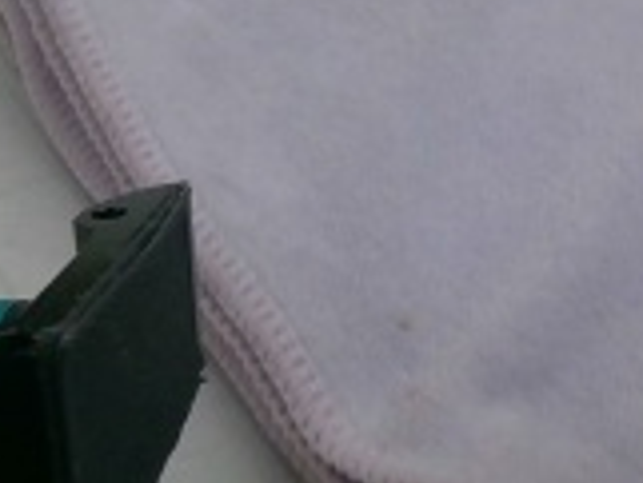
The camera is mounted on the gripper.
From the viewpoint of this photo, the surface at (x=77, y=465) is 7.0 cm away.
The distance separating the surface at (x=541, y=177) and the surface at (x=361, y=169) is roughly 3.5 cm.
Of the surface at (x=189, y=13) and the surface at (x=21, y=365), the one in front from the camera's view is the surface at (x=21, y=365).
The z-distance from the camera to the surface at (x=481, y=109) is 17.4 cm.
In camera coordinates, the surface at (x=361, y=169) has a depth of 15.8 cm.
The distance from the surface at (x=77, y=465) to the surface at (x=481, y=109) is 12.4 cm.
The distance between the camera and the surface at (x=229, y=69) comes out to 16.7 cm.
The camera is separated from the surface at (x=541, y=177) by 16.4 cm.
